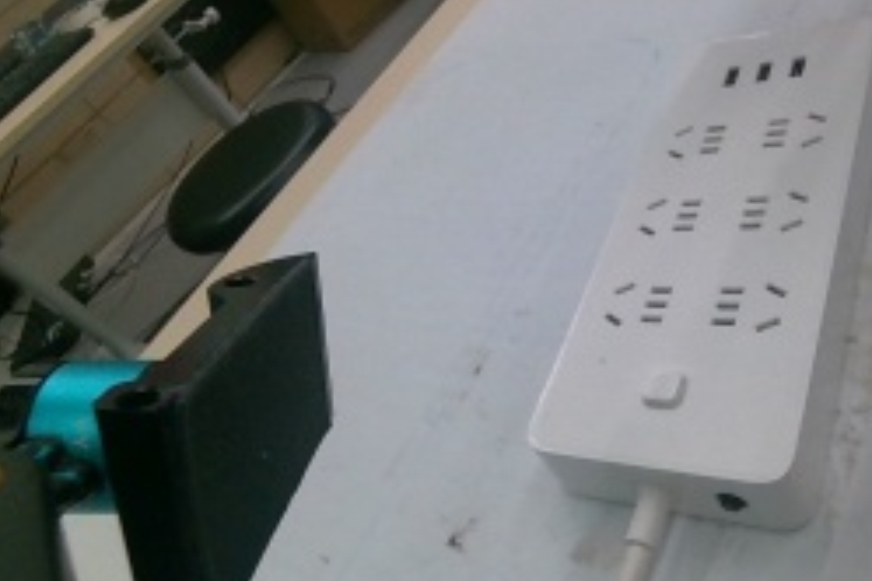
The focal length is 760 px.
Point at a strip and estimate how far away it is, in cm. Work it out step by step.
Pixel: (726, 274)
Edge pixels: (569, 336), (838, 384)
Size in pixels = sqrt((838 - 569)^2 + (384 - 336)^2) = 273 px
Real size ≈ 8.9 cm
Depth = focal length * real size / size in pixels = 760 * 8.9 / 273 = 24.8 cm
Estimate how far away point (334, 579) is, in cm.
28.4
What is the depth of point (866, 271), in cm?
27.0
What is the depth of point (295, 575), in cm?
29.2
